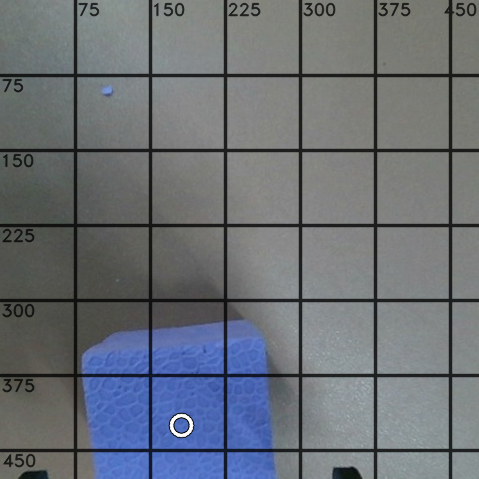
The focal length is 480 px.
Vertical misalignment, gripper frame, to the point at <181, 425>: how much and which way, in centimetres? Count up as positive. 2.0
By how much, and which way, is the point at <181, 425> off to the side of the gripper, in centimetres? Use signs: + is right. -0.3
